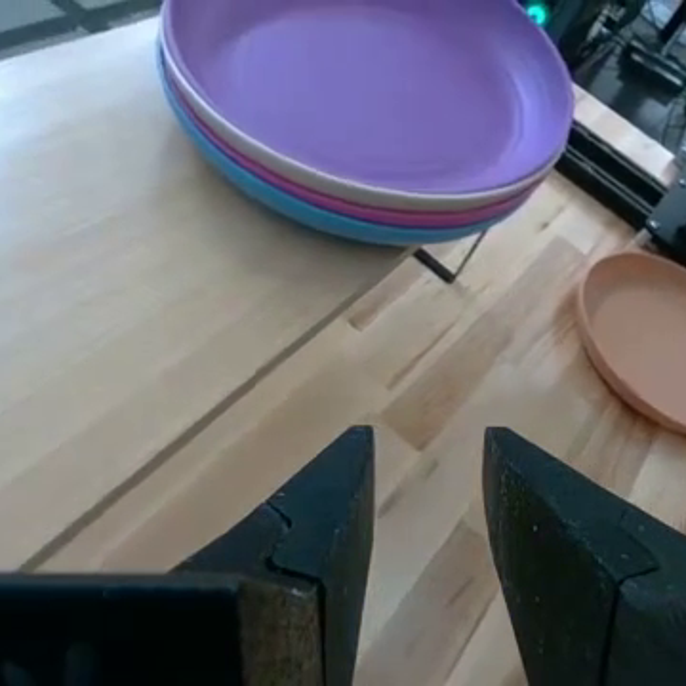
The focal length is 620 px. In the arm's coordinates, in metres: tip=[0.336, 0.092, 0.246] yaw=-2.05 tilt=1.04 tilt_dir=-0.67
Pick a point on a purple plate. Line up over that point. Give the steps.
Purple plate: at (404, 94)
Going straight down, the gripper lands at: (305, 618)
Offset right in the picture ~ 0.023 m
Offset up in the picture ~ 0.245 m
Picture right, in the arm's axes = (cos(yaw), sin(yaw)) = (cos(-2.05), sin(-2.05)) = (-0.461, -0.887)
Picture up, in the arm's axes = (-sin(yaw), cos(yaw)) = (0.887, -0.461)
Move = offset right * picture right + offset up * picture up = 0.023 * (-0.461, -0.887) + 0.245 * (0.887, -0.461) = (0.207, -0.133) m
New position = tip + move = (0.336, 0.092) + (0.207, -0.133) = (0.543, -0.041) m
Length of the move = sqrt(0.207**2 + (-0.133)**2) = 0.246 m
Already lined up (within 0.02 m)? 0.246 >= 0.02, so no
